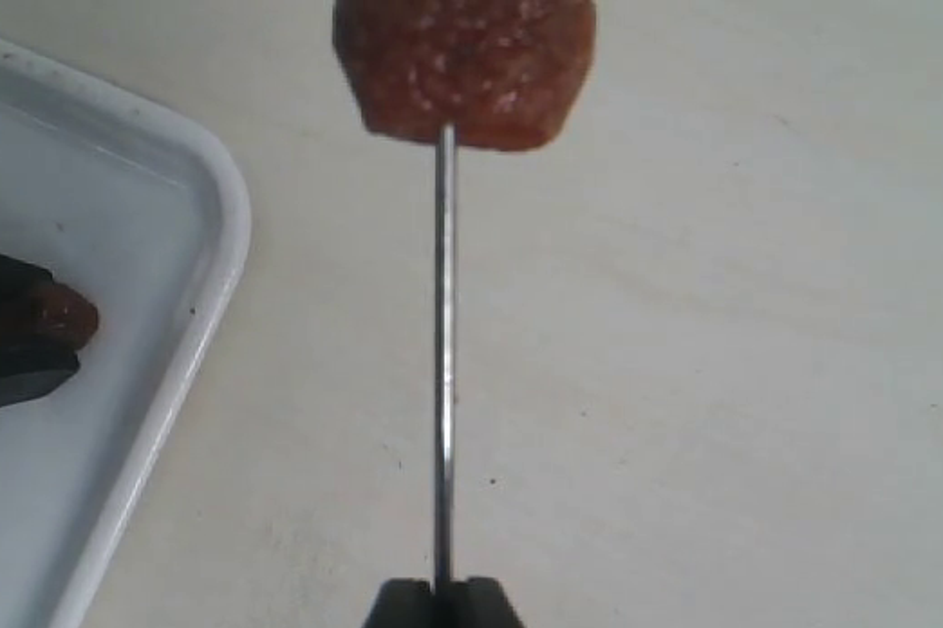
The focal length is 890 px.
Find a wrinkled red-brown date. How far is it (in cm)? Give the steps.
Pixel: (494, 67)
Edges: (347, 75), (584, 75)
Span in pixels = 584 - 347 = 237 px
True span: about 2.7 cm
Distance = focal length * true span / span in pixels = 890 * 2.7 / 237 = 10.1 cm
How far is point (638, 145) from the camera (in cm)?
19.4
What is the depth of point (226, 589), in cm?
21.6
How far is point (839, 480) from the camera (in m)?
0.177
